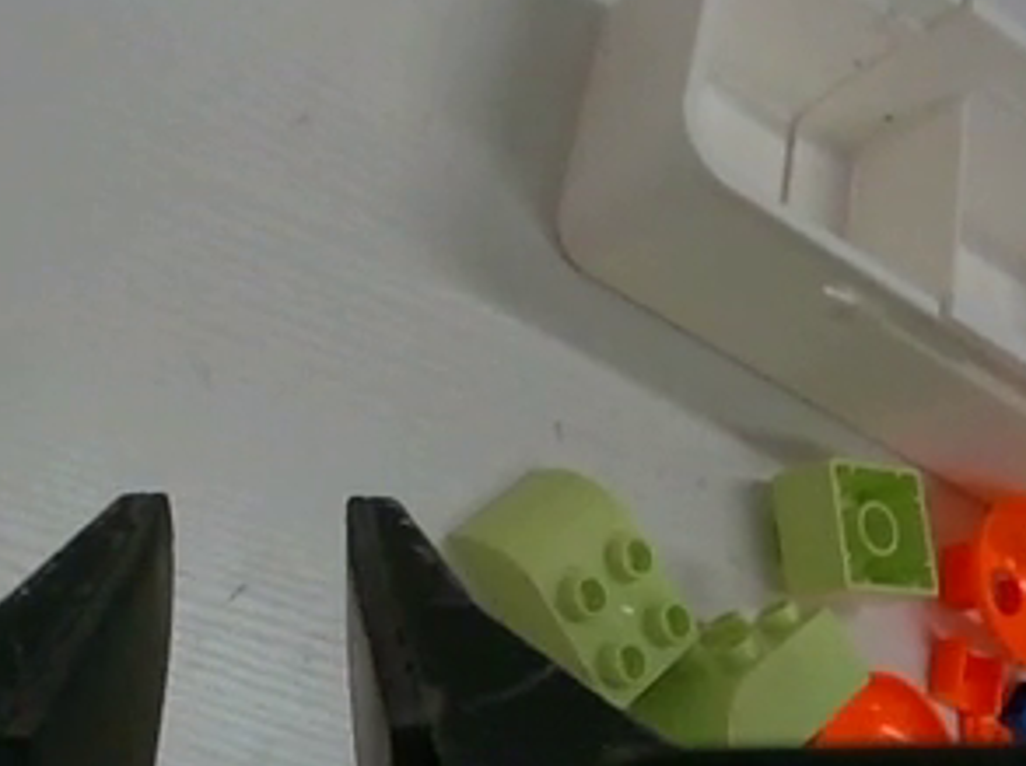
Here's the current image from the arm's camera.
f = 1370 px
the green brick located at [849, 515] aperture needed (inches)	1.5
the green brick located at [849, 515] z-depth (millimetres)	328
